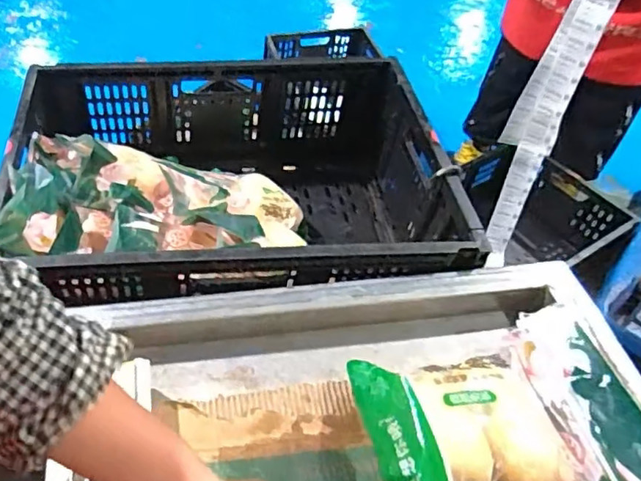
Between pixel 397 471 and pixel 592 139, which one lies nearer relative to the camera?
pixel 397 471

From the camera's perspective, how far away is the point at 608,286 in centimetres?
150.2

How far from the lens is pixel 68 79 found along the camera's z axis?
0.833m

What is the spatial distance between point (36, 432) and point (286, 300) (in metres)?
0.333

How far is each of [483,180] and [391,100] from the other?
996 millimetres

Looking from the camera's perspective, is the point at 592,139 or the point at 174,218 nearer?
the point at 174,218

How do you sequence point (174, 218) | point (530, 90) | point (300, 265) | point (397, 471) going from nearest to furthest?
point (397, 471) → point (300, 265) → point (174, 218) → point (530, 90)

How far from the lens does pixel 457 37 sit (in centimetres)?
265.2

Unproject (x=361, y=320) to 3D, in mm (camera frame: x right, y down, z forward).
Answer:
(43, 91, 686)

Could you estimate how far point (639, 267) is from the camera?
60.01 inches

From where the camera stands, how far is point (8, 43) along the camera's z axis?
220.5 centimetres

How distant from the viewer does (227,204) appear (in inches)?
29.59

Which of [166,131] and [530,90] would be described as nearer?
[166,131]

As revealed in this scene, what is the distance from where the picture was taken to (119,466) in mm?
396

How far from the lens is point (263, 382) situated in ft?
2.067

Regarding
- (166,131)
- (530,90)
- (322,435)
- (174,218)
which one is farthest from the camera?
(530,90)

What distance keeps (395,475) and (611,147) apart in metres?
1.542

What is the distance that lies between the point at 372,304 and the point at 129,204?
333mm

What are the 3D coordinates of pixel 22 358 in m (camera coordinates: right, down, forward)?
(-0.198, 0.079, 0.353)

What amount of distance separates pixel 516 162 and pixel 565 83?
0.800ft

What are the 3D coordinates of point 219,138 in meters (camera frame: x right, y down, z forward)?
(-0.186, -0.186, 0.995)

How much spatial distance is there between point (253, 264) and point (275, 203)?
0.747 feet

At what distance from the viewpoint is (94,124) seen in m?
0.902
